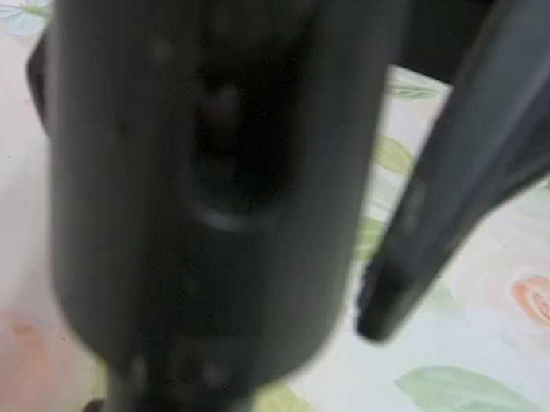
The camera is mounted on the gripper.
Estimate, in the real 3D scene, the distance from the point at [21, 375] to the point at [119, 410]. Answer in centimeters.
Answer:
14.0 centimeters
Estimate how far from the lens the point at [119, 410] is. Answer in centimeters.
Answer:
That's 6.0 centimeters.
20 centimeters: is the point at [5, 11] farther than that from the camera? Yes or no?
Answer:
yes
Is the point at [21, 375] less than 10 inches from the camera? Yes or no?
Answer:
yes
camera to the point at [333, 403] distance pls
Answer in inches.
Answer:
8.0 inches.
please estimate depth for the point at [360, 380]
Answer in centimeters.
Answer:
About 21.3 centimeters from the camera.
